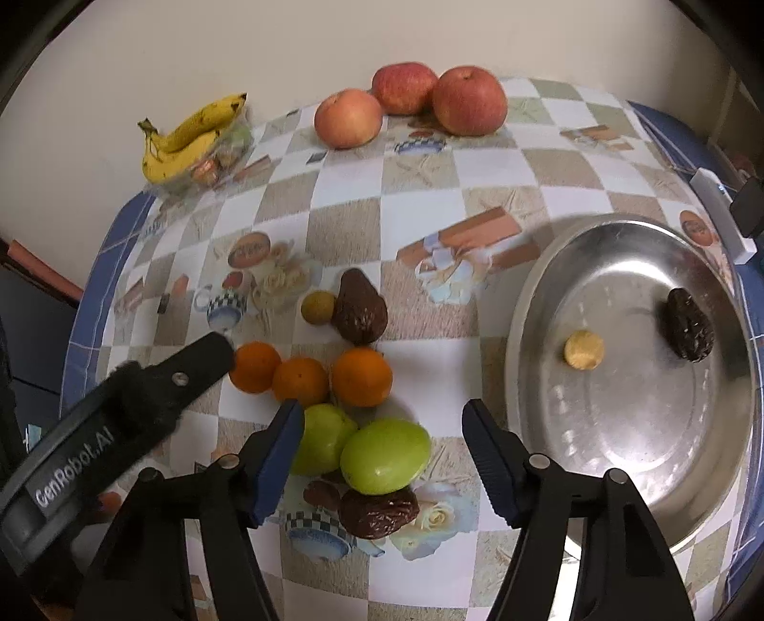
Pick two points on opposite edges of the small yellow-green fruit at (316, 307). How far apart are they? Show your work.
True span ≈ 2.4 cm
Edges: (314, 325), (320, 290)
Span in pixels = √((320 - 314)² + (325 - 290)²) = 36 px
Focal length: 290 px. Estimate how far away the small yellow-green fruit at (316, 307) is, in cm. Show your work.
Distance = focal length · true span / span in pixels = 290 · 2.4 / 36 = 19.3 cm
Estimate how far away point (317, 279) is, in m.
0.221
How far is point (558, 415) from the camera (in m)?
0.146
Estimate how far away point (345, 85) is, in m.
0.311
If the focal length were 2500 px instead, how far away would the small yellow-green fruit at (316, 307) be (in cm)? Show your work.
Distance = focal length · true span / span in pixels = 2500 · 2.4 / 36 = 166.7 cm
